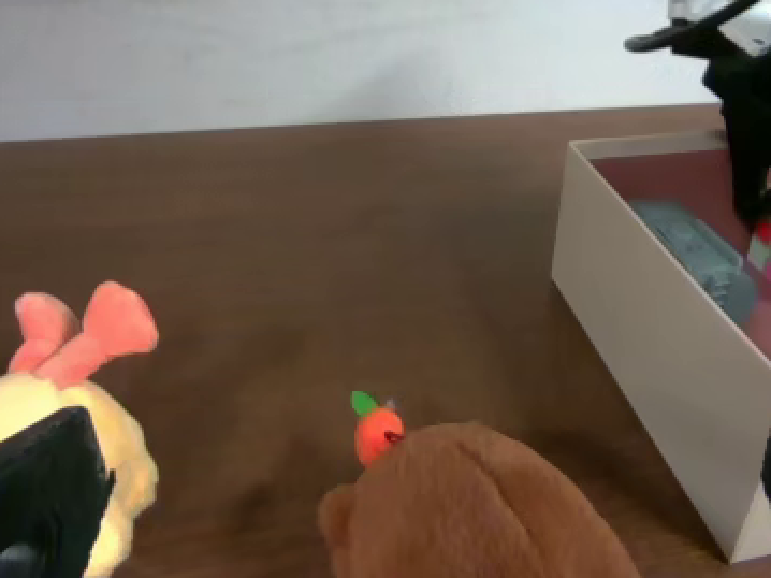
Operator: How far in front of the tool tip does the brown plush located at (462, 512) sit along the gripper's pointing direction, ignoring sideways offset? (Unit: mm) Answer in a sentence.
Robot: The approach-axis offset between the TCP and the brown plush located at (462, 512) is 60 mm.
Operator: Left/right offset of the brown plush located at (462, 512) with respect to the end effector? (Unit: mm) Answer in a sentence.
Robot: The off-center distance of the brown plush located at (462, 512) from the gripper centerline is 6 mm right.
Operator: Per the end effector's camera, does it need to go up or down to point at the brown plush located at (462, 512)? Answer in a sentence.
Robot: Going by the hand-eye camera, the hand must shift toward the brown plush located at (462, 512) down.
